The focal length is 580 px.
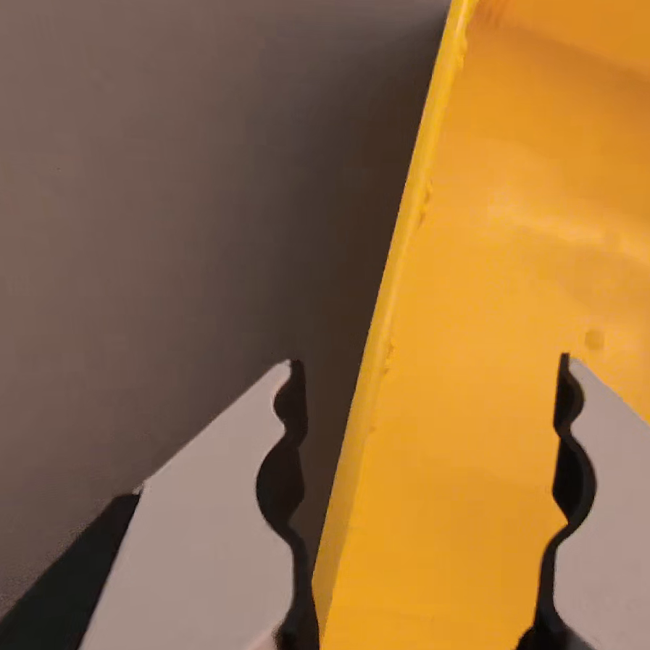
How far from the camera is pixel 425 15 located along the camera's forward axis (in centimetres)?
27.5

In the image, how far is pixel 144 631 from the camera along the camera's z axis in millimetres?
71

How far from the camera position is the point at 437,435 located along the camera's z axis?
9.03 inches

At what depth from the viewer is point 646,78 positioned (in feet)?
0.897

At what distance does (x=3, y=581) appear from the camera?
0.211 meters

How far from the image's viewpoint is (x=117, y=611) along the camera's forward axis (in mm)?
75

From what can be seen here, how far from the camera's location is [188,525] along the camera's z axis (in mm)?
88

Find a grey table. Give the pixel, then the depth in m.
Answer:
[40, 169], 0.246 m

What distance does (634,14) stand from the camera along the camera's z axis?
0.250m
